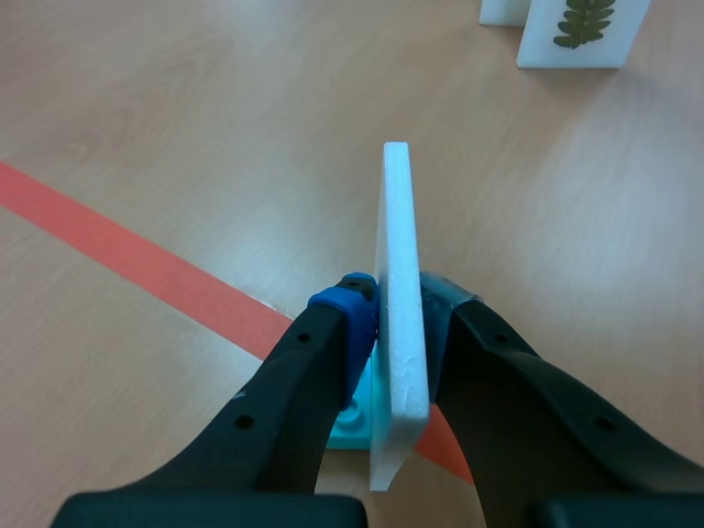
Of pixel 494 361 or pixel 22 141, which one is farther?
pixel 22 141

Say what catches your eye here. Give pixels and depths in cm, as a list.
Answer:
- card (398, 297): 9.4 cm

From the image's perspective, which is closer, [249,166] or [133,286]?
[133,286]

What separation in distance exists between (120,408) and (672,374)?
200mm

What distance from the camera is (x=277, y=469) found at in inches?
2.60

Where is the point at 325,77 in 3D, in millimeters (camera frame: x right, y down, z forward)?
(-18, -112, 247)

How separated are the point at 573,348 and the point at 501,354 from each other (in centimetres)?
9.6

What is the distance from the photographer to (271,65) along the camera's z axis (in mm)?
254

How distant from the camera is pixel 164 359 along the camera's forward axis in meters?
0.163

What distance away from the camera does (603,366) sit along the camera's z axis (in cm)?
15.7

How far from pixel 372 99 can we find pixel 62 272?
6.82 inches

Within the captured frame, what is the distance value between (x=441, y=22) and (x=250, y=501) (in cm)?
29.8

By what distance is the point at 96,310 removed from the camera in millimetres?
174

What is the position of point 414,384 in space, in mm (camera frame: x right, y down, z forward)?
(11, 21, 83)

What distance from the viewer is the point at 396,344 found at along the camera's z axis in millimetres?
87

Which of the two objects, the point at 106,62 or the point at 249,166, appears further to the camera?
the point at 106,62

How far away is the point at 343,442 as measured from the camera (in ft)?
0.451

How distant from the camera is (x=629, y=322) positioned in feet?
0.543
